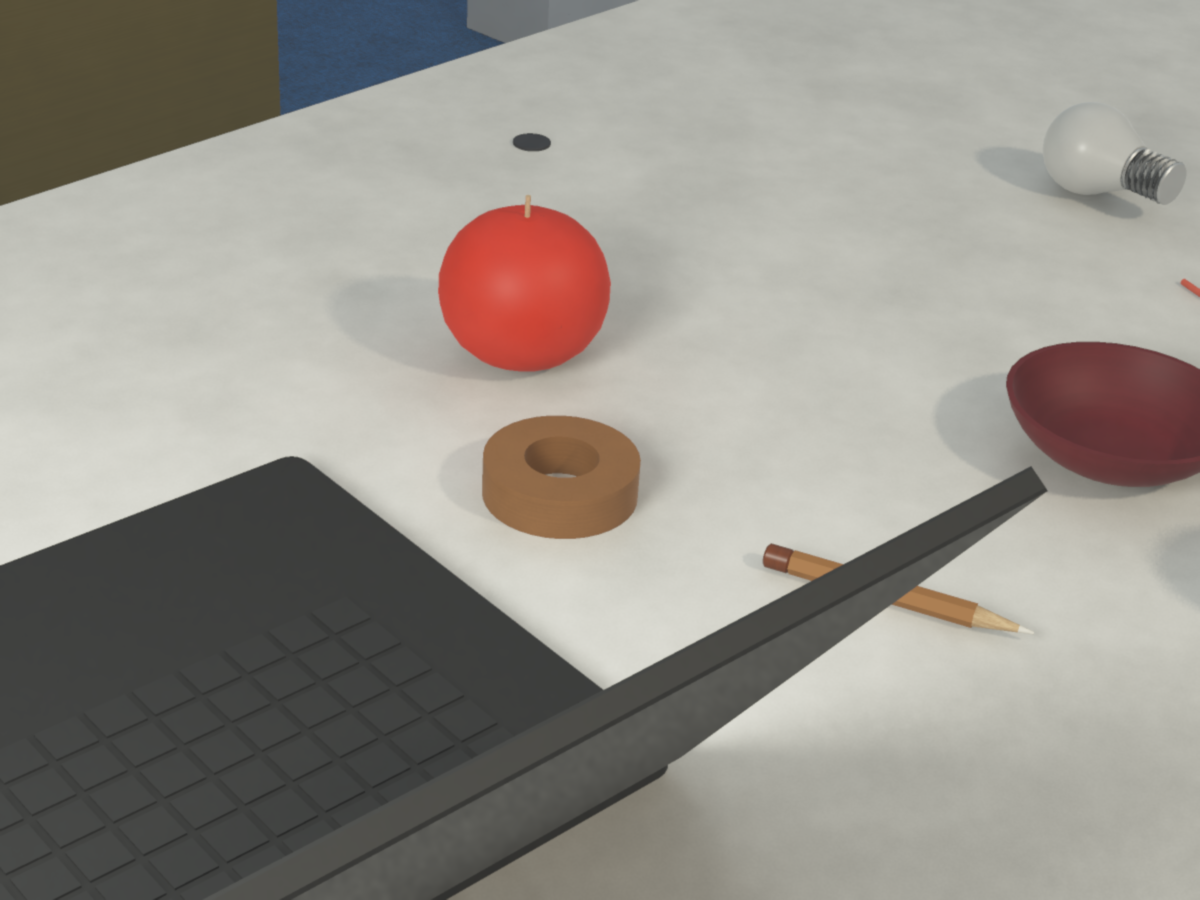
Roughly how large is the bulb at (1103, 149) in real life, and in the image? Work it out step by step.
Actual size ≈ 7.3 cm
Endpoints: (1043, 142), (1174, 159)
Apparent size = √((1174 − 1043)² + (159 − 142)²) = 132 px
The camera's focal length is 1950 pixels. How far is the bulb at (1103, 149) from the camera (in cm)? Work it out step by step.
Depth = focal length × actual size / apparent size = 1950 × 7.3 / 132 = 107.8 cm
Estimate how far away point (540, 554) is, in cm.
79.6
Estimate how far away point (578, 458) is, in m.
0.841
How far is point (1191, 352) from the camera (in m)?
0.973
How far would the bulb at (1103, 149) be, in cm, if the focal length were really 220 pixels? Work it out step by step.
Depth = focal length × actual size / apparent size = 220 × 7.3 / 132 = 12.2 cm
